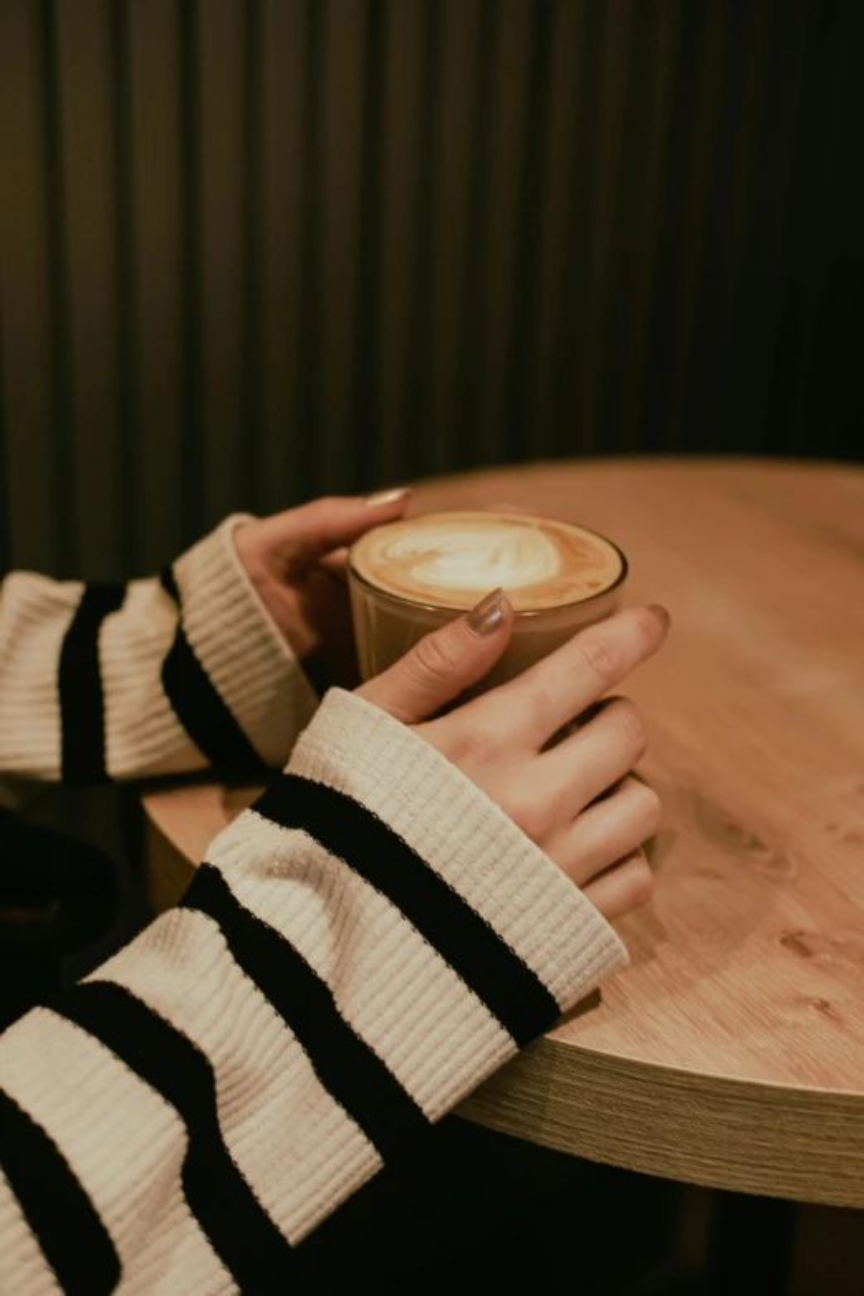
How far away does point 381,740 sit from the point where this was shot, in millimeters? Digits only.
640
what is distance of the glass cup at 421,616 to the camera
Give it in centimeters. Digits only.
66.8
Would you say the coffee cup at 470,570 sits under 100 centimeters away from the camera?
Yes.
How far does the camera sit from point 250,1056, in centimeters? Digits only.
62.3
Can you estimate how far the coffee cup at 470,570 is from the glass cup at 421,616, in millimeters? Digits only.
38
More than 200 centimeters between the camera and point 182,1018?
No.
